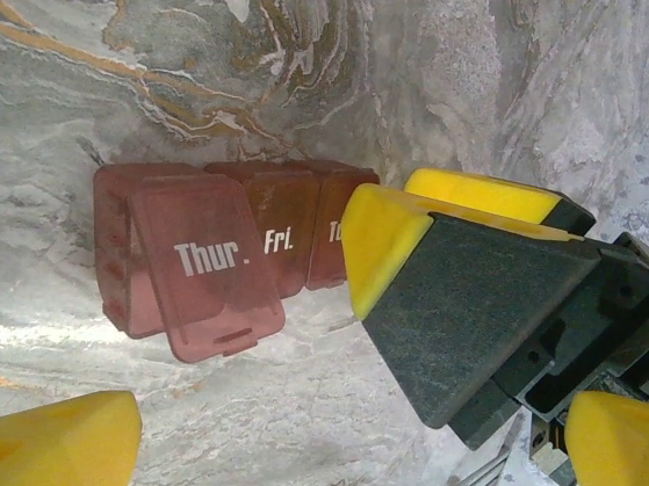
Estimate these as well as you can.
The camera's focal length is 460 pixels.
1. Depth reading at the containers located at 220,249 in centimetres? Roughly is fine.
10 centimeters
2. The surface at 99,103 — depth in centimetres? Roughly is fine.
11 centimeters
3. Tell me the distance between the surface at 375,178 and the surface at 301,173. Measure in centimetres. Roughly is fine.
3 centimeters
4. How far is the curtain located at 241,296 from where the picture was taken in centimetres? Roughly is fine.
This image doesn't seem to have a curtain in it.
